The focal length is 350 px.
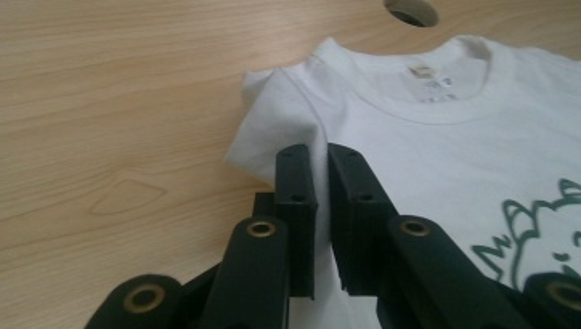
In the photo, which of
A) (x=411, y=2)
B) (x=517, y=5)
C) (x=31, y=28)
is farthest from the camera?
(x=517, y=5)

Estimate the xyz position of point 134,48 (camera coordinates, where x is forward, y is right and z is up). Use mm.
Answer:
(201, -93, 68)

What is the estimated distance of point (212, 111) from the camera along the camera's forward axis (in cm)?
18.6

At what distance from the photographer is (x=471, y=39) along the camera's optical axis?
0.267 metres

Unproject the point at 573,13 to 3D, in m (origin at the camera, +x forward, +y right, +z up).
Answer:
(0.360, 0.290, 0.155)

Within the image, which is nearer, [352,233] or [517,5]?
[352,233]

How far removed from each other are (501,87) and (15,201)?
286 millimetres

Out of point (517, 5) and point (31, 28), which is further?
point (517, 5)

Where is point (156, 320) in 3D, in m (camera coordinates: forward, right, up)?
(0.053, -0.020, -0.024)

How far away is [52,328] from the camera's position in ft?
0.385

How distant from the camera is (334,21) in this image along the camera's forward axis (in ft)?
0.853

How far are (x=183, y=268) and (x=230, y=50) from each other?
0.139 m

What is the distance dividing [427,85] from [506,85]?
0.188ft

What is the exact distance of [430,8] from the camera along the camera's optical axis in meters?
0.303

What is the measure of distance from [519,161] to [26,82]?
277 millimetres

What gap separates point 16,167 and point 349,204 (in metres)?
0.147

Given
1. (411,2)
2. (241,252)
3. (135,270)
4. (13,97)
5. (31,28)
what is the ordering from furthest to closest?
(411,2) > (31,28) > (13,97) > (135,270) > (241,252)

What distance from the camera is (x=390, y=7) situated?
11.71 inches

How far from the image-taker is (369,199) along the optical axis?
0.080 m

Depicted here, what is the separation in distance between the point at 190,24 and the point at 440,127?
0.172 meters

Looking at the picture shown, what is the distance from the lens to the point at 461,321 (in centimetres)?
5.0

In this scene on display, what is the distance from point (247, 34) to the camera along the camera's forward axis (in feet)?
0.755

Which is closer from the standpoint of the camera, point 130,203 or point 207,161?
point 130,203
